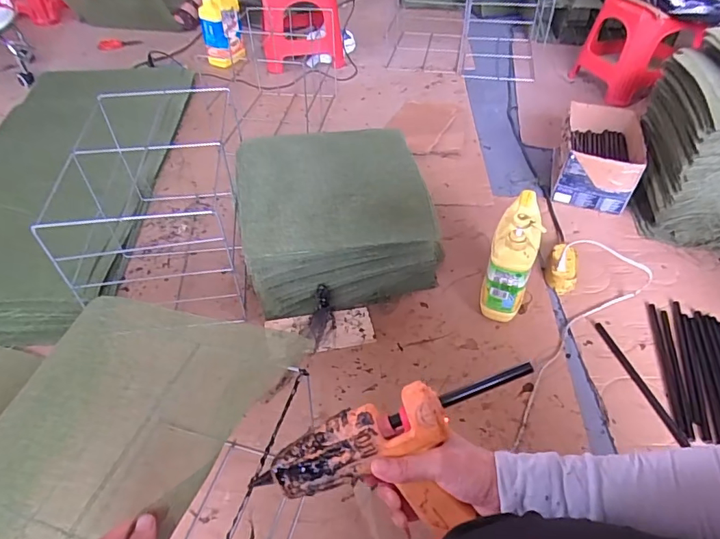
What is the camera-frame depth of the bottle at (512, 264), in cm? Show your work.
Edges: (533, 190), (491, 319)
Physical span across the line of sight ≈ 24.8 cm
Apparent span = √((533 − 491)² + (319 − 190)²) = 136 px
Focal length ≈ 470 px
Distance from the camera = focal length × physical span ÷ apparent span = 470 × 24.8 ÷ 136 = 85.7 cm
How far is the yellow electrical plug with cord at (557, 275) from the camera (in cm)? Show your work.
Edges: (561, 243), (561, 295)
Physical span across the line of sight ≈ 10.7 cm
Apparent span = 295 − 243 = 52 px
Distance from the camera = focal length × physical span ÷ apparent span = 470 × 10.7 ÷ 52 = 96.7 cm
